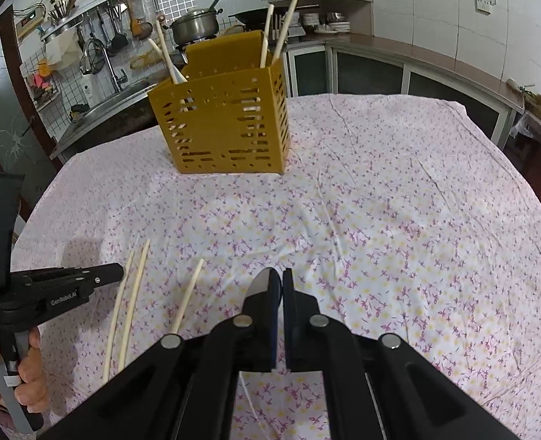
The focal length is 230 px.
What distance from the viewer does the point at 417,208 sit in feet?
0.69

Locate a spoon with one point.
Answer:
(259,283)

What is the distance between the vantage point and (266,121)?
23.0cm

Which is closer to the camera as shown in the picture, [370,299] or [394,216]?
[370,299]

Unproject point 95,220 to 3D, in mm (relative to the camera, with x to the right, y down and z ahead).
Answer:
(-267, 2, 281)

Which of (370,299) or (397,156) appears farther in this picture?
(397,156)

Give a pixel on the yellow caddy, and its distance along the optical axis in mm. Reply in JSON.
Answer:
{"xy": [221, 132], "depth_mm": 249}

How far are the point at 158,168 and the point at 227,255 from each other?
20.7 cm

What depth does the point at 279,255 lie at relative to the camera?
0.675ft

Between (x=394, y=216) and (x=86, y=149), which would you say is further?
(x=86, y=149)

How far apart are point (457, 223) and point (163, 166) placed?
1.317 ft

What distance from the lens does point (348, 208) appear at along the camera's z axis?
22.6cm

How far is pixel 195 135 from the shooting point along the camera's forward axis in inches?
10.13

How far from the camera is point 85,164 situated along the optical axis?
0.42m

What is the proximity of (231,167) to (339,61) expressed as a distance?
124.1cm

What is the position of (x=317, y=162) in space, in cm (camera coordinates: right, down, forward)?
(5.8, -7.2, 28.1)

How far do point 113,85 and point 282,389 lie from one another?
1468 millimetres

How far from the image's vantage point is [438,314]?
142 millimetres

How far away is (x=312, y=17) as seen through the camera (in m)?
1.23
